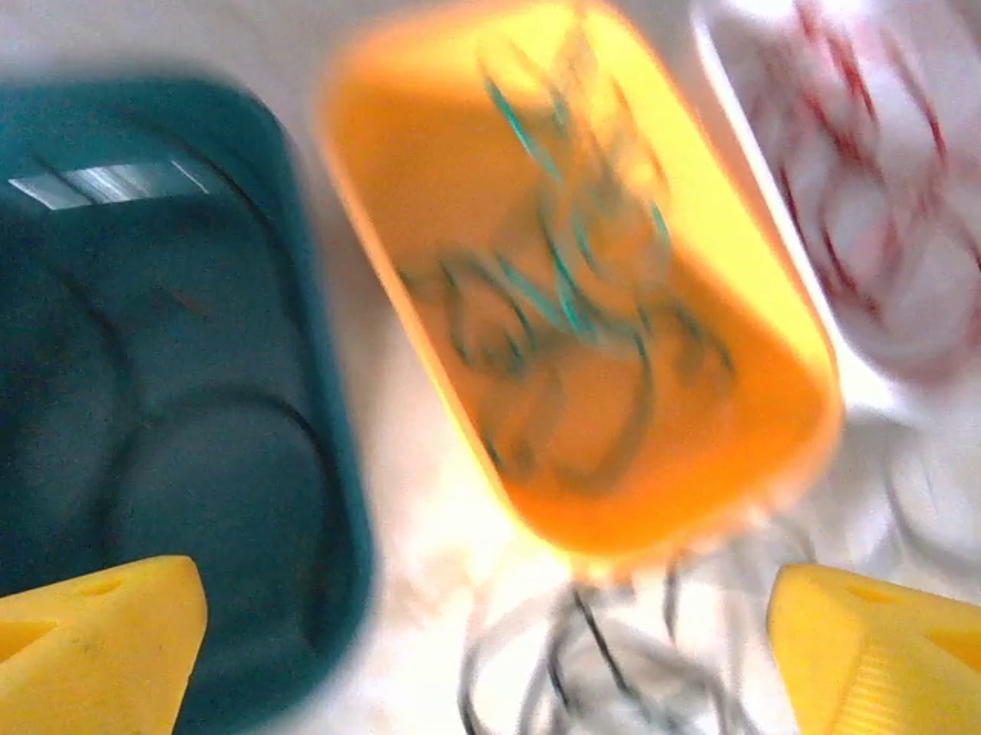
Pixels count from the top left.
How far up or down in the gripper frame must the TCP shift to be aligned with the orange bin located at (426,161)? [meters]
0.034 meters up
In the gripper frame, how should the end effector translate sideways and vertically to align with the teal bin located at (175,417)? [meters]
0.133 meters left, 0.059 meters down
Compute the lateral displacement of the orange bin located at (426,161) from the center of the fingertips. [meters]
0.030 meters left
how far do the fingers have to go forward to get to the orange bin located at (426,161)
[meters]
0.257 meters
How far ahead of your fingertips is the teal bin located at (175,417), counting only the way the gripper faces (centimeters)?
15.4 centimeters
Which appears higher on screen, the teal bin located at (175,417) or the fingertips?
the teal bin located at (175,417)
